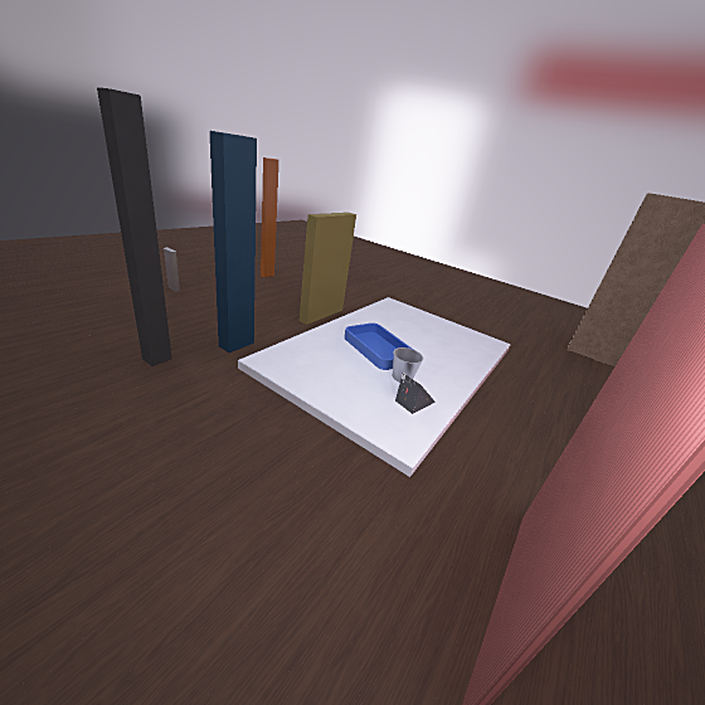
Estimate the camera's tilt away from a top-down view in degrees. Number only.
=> 61
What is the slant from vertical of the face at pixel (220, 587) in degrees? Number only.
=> 90
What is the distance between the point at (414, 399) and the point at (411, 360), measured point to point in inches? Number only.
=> 7.4
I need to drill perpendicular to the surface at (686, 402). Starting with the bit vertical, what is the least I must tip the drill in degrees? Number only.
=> 90
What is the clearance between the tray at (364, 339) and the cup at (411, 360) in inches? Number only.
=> 0.5
